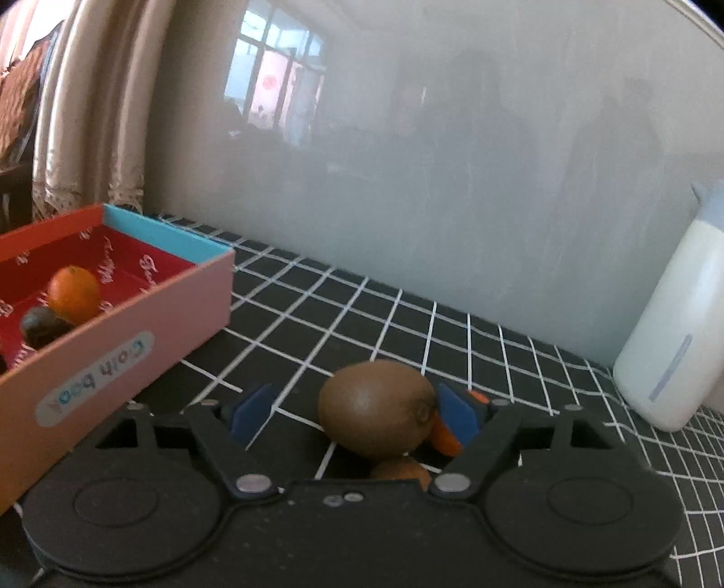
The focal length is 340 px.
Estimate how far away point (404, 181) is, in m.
0.359
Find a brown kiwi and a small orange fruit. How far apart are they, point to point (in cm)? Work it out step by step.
Brown kiwi: pixel (375, 407), depth ≈ 14.4 cm
Small orange fruit: pixel (73, 291), depth ≈ 16.0 cm
Difference across the image ≈ 19.6 cm
Depth difference = 16.0 - 14.4 = 1.6 cm
Distance = √(difference across the image² + depth difference²) = √(19.6² + 1.6²) = 19.7 cm
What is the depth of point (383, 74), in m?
0.318
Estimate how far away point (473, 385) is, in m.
0.247
